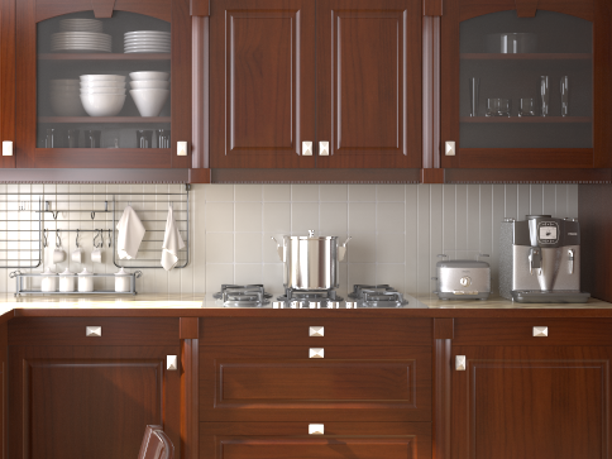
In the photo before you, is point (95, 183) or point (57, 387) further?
point (95, 183)

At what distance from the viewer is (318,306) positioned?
401cm

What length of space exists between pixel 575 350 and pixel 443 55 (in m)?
1.17

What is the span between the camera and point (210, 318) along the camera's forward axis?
399 centimetres

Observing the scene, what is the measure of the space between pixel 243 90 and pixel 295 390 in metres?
1.10

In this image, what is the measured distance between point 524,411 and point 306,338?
82 centimetres

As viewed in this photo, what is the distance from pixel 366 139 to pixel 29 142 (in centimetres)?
124

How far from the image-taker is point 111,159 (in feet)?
13.3

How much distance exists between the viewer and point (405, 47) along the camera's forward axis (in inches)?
162

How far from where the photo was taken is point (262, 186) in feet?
15.0

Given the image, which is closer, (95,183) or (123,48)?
(123,48)

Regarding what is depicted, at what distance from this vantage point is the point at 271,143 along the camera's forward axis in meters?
4.09

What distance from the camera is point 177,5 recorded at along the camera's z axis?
13.3ft

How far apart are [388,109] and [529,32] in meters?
0.59

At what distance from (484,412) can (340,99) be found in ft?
4.07

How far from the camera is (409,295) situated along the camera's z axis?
4.47 m

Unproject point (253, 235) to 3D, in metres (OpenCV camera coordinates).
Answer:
(-0.22, 0.03, 4.56)

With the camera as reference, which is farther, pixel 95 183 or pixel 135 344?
pixel 95 183

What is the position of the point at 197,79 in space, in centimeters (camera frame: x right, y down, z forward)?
(-39, -55, 405)

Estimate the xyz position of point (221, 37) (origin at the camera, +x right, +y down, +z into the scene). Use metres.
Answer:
(-0.31, -0.71, 4.07)

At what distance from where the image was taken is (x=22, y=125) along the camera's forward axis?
13.3ft
